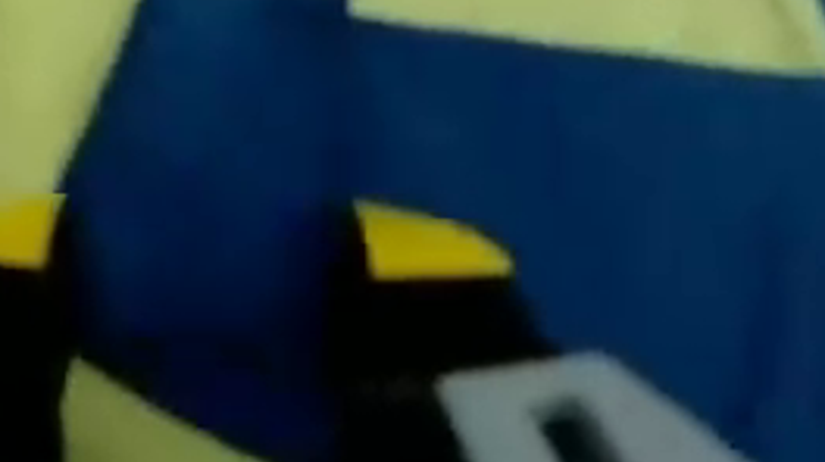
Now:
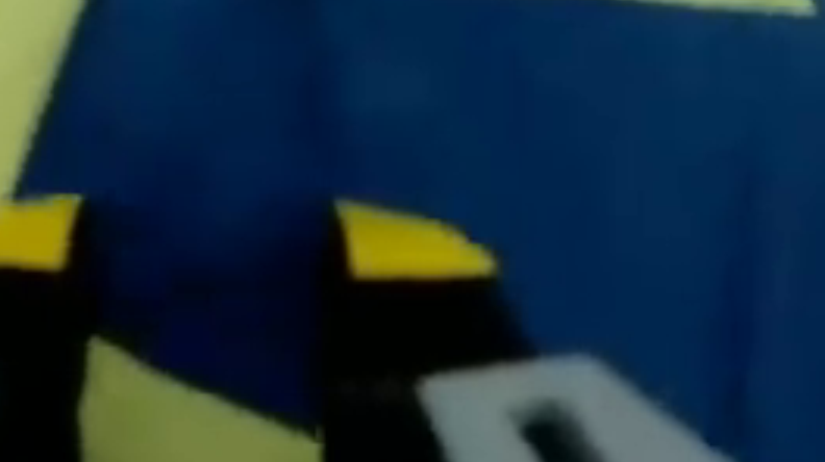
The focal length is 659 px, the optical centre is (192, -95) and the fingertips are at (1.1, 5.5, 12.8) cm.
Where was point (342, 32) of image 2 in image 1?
[381, 86]
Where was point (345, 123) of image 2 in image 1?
[380, 175]
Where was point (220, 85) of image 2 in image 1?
[256, 136]
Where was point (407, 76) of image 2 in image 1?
[446, 132]
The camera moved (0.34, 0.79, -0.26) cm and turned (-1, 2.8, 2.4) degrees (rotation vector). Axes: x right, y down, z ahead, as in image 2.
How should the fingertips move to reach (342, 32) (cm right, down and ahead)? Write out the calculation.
Same point in image 1: (381, 86)
Lens distortion: too large to triangulate
Depth: about 14.8 cm
Right of the camera = (x - centre x) * depth / focal length = (342 - 192) * 14.8 / 659 = 3.4 cm
Down from the camera = (y - centre y) * depth / focal length = (32 - (-95)) * 14.8 / 659 = 2.9 cm
From the fingertips = (right, down, depth) - fingertips = (3.4, 2.9, 14.8) - (1.1, 5.5, 12.8) = (2.3, -2.6, 2.0) cm
Between the fingers? no
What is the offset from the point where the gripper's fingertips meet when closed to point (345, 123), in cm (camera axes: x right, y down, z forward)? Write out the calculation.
Same point in image 1: (380, 175)
Lens distortion: too large to triangulate
Depth: about 13.3 cm
Right of the camera: about 3.3 cm
Down from the camera: about 4.7 cm
From the fingertips = (right, down, depth) - fingertips = (3.3, 4.7, 13.3) - (1.1, 5.5, 12.8) = (2.2, -0.8, 0.5) cm
Between the fingers? maybe
